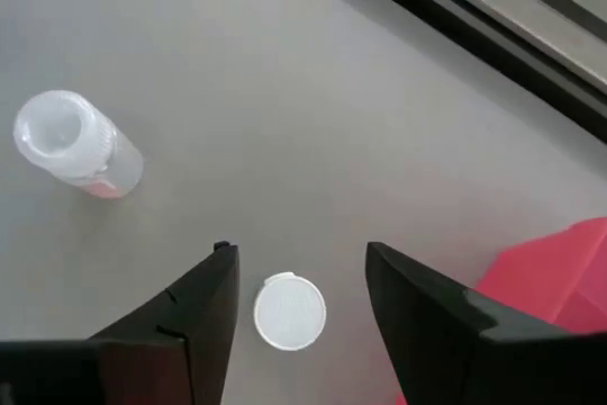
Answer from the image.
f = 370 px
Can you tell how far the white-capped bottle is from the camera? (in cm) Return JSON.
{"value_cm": 14.1}
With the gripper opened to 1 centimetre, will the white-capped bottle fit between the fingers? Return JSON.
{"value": false}
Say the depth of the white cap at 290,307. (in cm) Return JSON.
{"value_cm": 18.2}
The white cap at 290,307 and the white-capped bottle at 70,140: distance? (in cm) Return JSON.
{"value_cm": 12.3}
